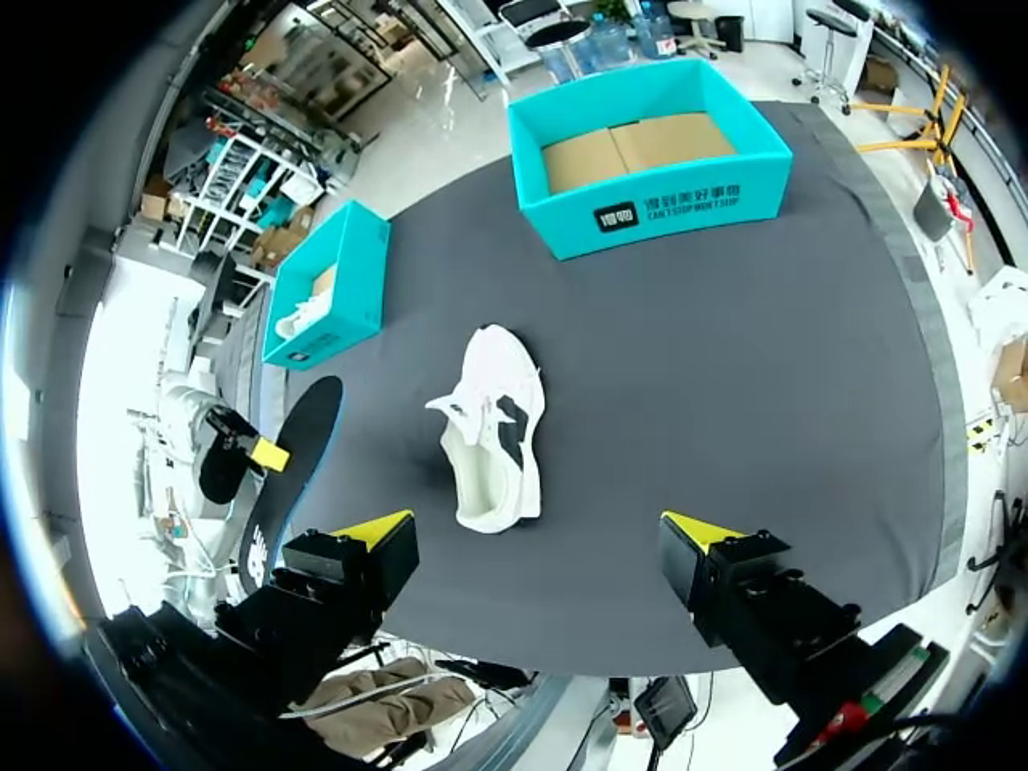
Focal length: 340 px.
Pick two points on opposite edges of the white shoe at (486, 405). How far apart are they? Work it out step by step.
Actual size ~ 26.1 cm
Opposite edges: (469, 341), (517, 519)
Apparent size = sqrt((517 - 469)**2 + (519 - 341)**2) = 184 px
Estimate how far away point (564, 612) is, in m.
0.42
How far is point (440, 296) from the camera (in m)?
0.59
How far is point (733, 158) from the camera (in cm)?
28.1
